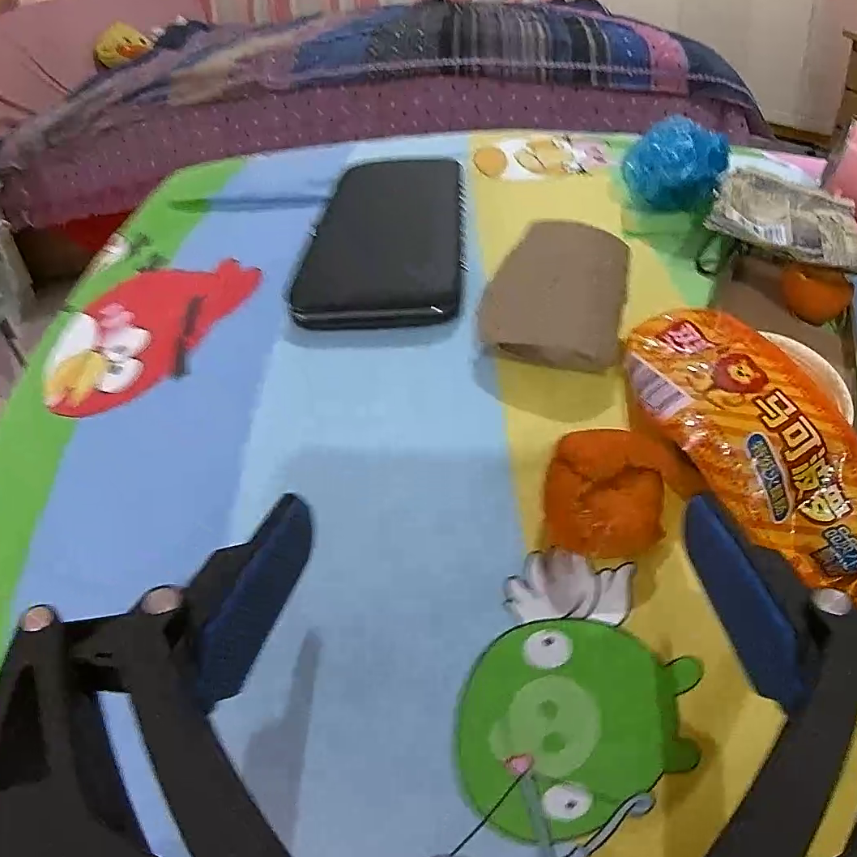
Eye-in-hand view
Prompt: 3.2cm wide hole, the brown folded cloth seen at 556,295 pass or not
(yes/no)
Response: no

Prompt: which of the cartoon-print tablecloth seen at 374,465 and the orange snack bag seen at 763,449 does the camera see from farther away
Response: the cartoon-print tablecloth

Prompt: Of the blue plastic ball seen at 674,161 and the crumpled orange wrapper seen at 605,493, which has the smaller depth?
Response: the crumpled orange wrapper

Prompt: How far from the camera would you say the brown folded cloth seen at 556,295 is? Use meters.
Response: 0.186m

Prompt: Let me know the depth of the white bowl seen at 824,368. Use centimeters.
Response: 16.4cm

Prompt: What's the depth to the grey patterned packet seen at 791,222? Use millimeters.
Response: 227mm

